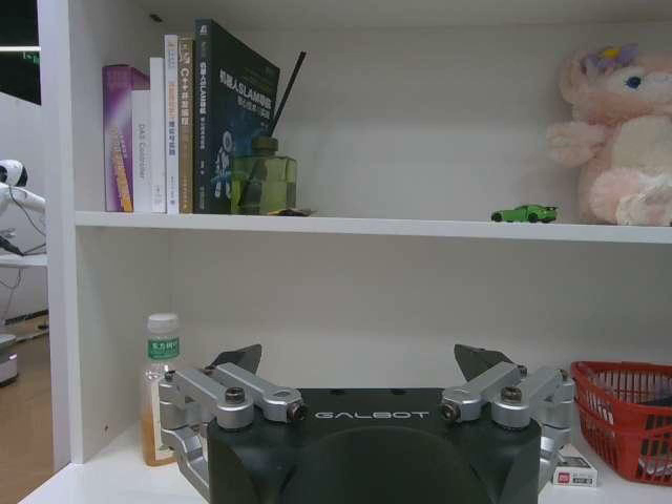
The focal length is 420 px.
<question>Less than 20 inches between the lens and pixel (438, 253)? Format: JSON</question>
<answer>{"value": false}</answer>
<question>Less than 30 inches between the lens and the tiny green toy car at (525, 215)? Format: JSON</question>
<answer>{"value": true}</answer>
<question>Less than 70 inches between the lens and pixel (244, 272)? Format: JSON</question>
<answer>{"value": true}</answer>
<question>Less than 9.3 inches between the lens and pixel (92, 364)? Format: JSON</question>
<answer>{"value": false}</answer>
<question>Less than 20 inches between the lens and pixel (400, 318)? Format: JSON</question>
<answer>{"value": false}</answer>
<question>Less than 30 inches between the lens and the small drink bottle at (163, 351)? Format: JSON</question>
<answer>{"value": true}</answer>
